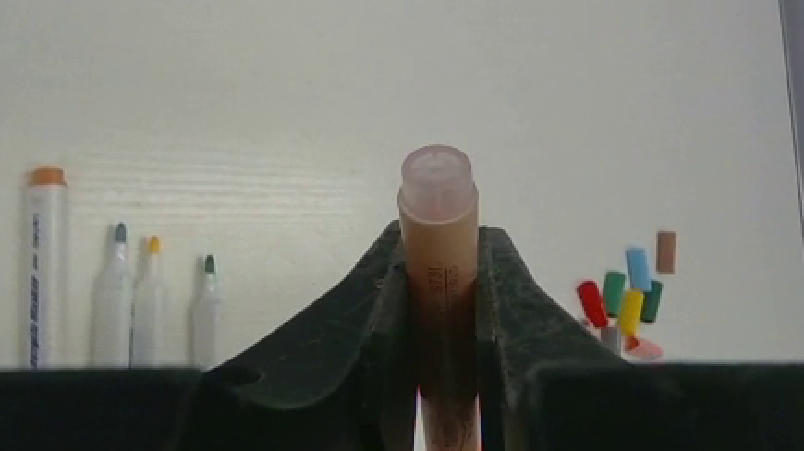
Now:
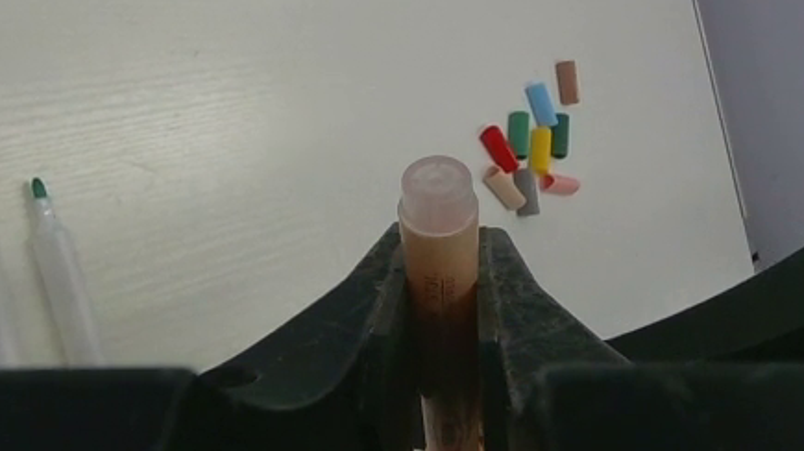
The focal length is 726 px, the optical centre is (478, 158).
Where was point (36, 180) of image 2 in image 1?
[209, 257]
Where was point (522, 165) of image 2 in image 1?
[611, 323]
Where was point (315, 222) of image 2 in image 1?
hidden
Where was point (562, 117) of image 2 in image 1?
[656, 284]
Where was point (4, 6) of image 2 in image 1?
[221, 111]
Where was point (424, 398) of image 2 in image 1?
moved
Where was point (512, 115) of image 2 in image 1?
[610, 274]
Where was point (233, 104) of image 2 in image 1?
[373, 221]
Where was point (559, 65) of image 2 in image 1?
[660, 234]
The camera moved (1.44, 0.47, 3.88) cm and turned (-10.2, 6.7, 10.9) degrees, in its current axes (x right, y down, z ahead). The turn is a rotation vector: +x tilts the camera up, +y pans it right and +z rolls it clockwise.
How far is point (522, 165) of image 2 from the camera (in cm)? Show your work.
Match in image 1: (611, 323)
Lens distortion: small
With the camera's turn undone = (611, 323) rotated by (10.2, -6.7, -10.9) degrees = (539, 171)
Parallax in x = 539 - 522 = 17 px
Pixels from centre = 539 - 478 = 61 px
Depth = (focal length × move right - pixels from centre × move ahead) / parallax = (726 × 1.44 - 61 × 3.88) / 17 = (1045.44 - 236.68) / 17 = 808.76 / 17 = 47.6 cm
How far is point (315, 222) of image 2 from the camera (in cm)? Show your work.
Match in image 1: hidden, so can't triangulate
Estimated depth ≈ 34.6 cm
